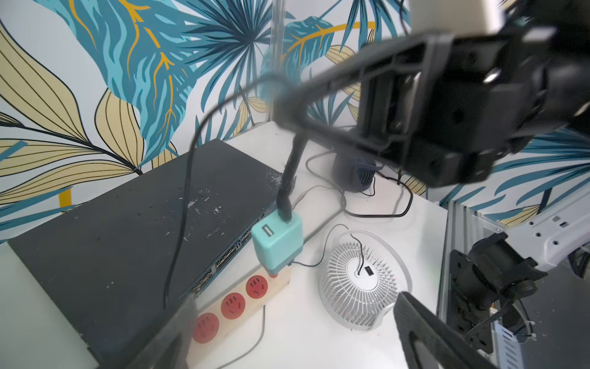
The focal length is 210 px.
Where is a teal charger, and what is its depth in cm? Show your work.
Location: (277, 236)
Edge pixels: (257, 255), (301, 222)
Size in the image = sqrt((301 - 257)^2 + (255 - 222)^2) = 55 px
Real size ≈ 4.3 cm
Depth = focal length * real size / size in the image = 210 * 4.3 / 55 = 16.4 cm
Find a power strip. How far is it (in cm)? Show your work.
Location: (246, 296)
Edge pixels: (220, 295), (244, 322)
Size in the image = sqrt((244 - 220)^2 + (322 - 295)^2) = 36 px
Real size ≈ 5.5 cm
Depth = focal length * real size / size in the image = 210 * 5.5 / 36 = 32.1 cm
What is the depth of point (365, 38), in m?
0.600
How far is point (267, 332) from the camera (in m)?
0.336
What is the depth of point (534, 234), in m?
0.325
